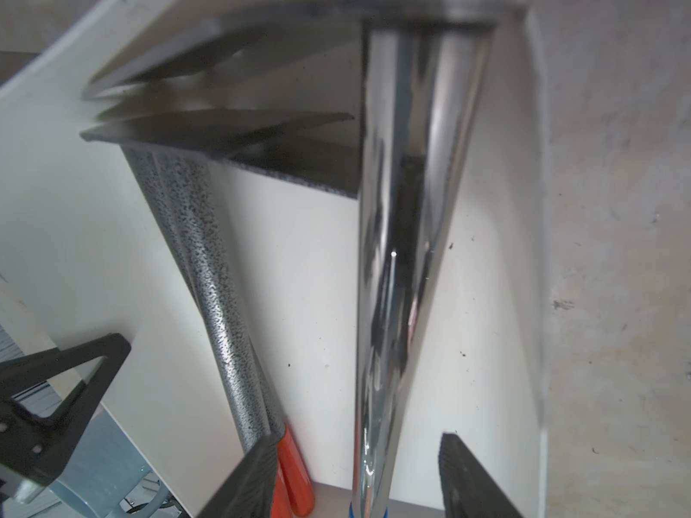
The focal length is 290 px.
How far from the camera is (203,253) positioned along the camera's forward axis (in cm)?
16.3

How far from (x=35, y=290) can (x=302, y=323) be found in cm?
15.0

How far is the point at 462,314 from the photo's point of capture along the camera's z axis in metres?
0.163

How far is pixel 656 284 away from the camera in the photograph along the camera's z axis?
121 mm

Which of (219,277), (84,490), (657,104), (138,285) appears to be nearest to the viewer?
(657,104)

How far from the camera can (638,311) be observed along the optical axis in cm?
12.8

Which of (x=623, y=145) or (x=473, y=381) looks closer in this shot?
(x=623, y=145)

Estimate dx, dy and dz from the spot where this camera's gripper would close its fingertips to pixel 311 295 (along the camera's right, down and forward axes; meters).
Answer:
(-0.029, -0.030, 0.106)

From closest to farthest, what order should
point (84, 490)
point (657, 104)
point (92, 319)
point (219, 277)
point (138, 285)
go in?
point (657, 104) < point (219, 277) < point (92, 319) < point (138, 285) < point (84, 490)

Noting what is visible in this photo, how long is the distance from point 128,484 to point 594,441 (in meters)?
0.467

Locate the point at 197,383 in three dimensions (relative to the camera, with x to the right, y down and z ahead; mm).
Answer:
(-127, 102, 255)

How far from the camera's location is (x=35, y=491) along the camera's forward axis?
16.3 cm

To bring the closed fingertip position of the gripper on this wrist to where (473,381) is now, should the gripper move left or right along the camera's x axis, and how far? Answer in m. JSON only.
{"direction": "right", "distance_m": 0.077}

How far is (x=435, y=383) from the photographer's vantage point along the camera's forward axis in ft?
0.628

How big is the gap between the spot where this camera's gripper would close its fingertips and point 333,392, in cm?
14.8

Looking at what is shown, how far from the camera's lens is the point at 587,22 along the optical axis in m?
0.100

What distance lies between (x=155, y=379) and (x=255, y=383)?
89 millimetres

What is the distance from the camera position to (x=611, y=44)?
99 millimetres

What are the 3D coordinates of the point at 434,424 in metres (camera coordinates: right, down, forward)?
(0.067, 0.115, 0.208)

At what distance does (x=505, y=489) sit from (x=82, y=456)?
1.428 ft

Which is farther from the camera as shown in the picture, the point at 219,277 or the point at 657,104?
the point at 219,277

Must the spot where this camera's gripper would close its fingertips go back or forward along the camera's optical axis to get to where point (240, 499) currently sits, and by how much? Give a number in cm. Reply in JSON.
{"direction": "back", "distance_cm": 2.7}

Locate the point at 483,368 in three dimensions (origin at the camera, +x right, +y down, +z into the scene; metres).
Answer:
(0.085, 0.063, 0.172)

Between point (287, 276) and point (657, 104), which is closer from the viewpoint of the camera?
point (657, 104)

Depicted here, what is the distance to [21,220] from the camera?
0.163m

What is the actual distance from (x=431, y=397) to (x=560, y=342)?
8.9 cm

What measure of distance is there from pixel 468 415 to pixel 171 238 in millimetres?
214
